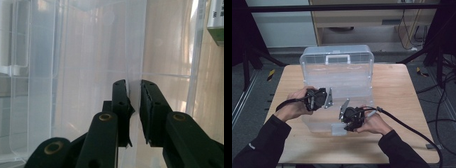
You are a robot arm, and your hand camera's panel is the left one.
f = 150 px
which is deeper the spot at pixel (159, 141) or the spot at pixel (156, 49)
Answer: The spot at pixel (156, 49).
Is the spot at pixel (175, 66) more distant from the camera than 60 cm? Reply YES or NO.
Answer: NO.
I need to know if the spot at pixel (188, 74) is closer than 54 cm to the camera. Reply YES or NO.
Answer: YES.
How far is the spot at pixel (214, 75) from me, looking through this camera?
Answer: 22.3 cm.
